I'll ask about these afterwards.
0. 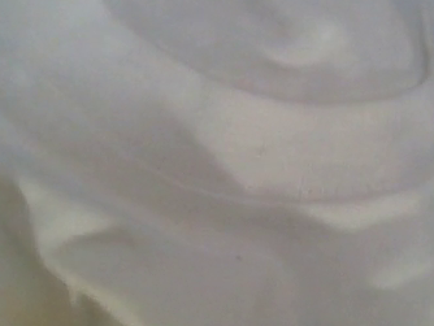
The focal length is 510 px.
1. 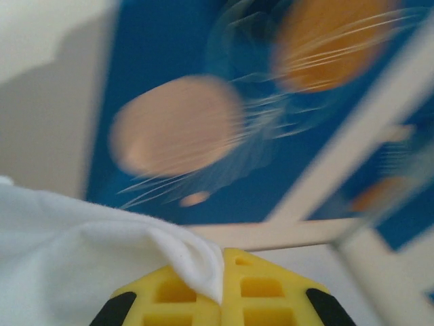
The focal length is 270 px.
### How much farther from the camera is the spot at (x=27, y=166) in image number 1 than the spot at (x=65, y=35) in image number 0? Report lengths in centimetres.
19.7 centimeters

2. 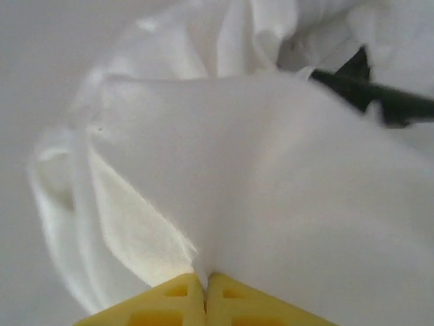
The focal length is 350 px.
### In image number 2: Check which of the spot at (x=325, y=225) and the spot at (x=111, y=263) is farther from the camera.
The spot at (x=111, y=263)

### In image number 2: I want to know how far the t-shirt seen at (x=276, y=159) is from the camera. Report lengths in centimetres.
Roughly 11.3 centimeters

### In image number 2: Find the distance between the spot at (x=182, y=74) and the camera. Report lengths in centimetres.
Roughly 15.9 centimeters

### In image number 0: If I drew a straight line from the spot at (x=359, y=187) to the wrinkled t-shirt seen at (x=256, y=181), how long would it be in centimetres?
Roughly 5.0 centimeters

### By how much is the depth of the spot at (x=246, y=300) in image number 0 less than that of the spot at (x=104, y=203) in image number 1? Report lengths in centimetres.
26.8 centimeters

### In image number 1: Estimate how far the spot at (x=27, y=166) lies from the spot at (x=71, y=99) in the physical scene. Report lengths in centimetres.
Roughly 11.4 centimeters

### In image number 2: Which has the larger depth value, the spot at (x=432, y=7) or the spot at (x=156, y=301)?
The spot at (x=432, y=7)

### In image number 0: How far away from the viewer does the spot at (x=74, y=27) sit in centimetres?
Roughly 13.2 centimeters

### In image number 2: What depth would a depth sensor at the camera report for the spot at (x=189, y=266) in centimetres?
Roughly 10.0 centimeters

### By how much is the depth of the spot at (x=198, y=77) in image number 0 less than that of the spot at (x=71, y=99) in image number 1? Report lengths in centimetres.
13.4 centimeters

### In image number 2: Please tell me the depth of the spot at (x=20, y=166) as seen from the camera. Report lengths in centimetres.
Roughly 21.8 centimeters

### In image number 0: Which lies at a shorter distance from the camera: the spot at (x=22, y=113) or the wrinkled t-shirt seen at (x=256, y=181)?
The spot at (x=22, y=113)

